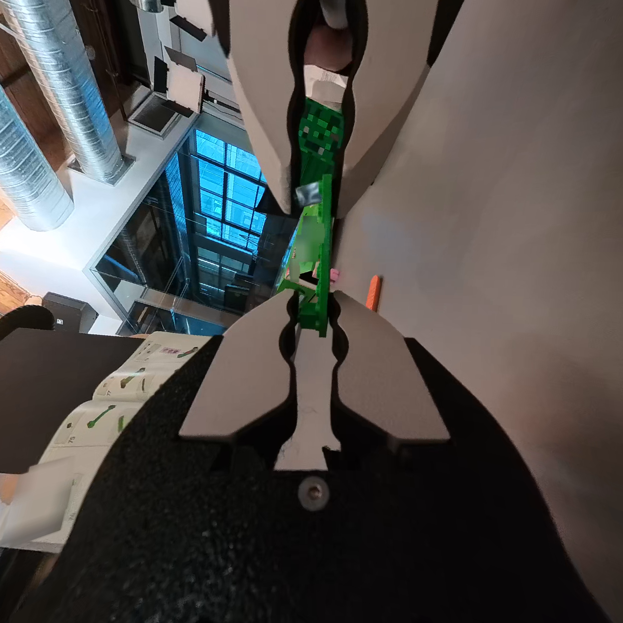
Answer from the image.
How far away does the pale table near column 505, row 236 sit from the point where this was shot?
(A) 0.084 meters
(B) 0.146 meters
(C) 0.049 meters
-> (B)
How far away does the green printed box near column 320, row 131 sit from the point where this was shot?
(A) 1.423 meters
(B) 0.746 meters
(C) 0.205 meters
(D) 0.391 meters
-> (D)
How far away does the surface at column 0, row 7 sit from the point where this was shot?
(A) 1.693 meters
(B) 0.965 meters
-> (A)
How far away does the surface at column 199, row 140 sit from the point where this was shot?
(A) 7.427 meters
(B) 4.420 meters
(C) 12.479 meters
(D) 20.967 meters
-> (B)
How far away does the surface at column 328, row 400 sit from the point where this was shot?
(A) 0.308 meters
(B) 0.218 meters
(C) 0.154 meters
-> (A)
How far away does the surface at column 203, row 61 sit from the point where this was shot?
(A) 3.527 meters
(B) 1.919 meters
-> (A)
